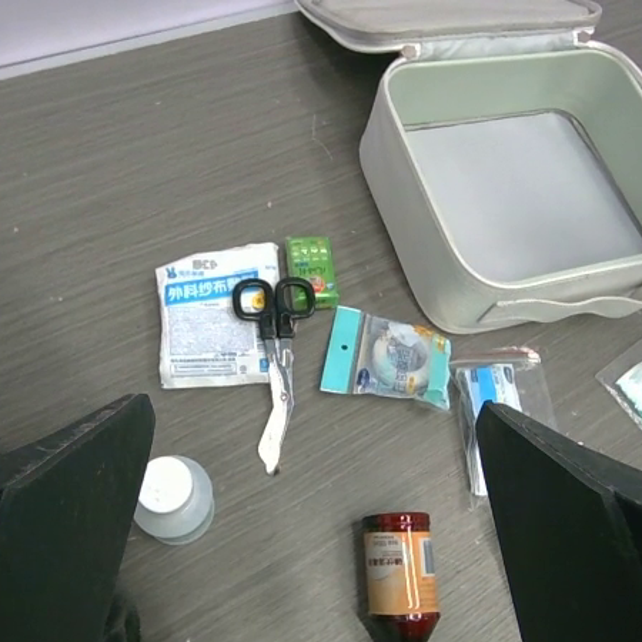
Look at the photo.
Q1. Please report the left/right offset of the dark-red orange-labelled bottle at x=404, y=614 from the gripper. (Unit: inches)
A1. Right: 2.0 in.

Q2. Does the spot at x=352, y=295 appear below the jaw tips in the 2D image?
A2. No.

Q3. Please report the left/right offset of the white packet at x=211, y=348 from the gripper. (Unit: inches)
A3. Left: 3.1 in.

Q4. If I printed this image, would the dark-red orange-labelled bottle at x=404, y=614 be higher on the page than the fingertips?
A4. No.

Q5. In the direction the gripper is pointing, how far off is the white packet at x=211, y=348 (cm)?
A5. Around 17.3 cm.

